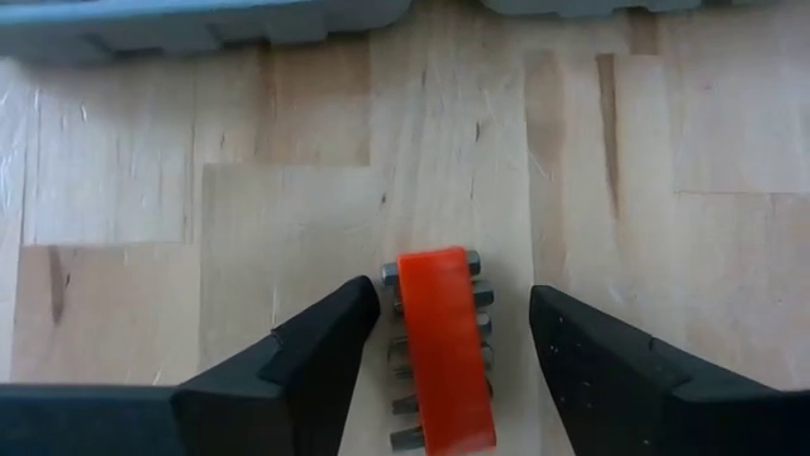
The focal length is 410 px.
[INFO] distance from fingertips to the red bit holder @ (442, 348) (m): 0.019
